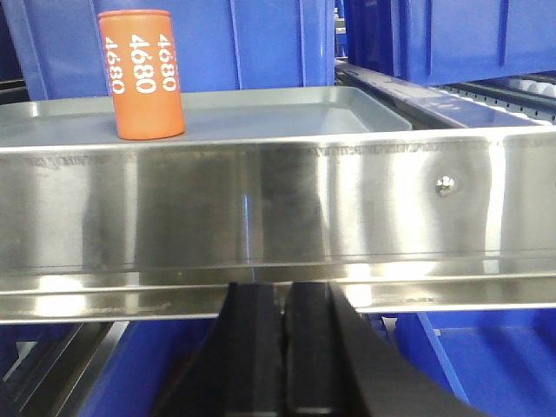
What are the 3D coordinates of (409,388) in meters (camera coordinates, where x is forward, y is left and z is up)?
(0.068, -0.021, -0.031)

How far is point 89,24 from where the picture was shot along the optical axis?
0.43m

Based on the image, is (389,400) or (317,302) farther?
(317,302)

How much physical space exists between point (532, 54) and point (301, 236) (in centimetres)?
55.0

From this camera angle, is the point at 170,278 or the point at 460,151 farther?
the point at 170,278

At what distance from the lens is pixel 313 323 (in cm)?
9.5

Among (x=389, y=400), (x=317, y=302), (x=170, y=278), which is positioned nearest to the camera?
(x=389, y=400)

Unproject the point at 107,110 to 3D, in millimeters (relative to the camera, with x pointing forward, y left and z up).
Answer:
(450, 178, 87)

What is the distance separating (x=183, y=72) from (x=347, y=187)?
1.008ft

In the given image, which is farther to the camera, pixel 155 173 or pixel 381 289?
pixel 381 289

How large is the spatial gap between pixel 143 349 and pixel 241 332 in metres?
0.77

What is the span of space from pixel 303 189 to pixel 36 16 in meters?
0.38

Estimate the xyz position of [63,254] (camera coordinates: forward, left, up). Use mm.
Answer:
(222, 110, -31)

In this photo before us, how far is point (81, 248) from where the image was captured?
0.723ft

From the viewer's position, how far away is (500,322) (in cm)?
96.1

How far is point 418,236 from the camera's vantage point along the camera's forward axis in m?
0.22

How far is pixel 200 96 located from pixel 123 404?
1.749 ft

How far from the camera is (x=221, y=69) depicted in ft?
1.49

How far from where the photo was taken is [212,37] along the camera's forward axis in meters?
0.44

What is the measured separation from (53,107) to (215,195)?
1.089 feet

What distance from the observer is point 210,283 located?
8.98 inches

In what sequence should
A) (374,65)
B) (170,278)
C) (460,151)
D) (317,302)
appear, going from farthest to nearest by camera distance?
1. (374,65)
2. (170,278)
3. (460,151)
4. (317,302)

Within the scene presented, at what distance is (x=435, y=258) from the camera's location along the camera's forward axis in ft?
0.73
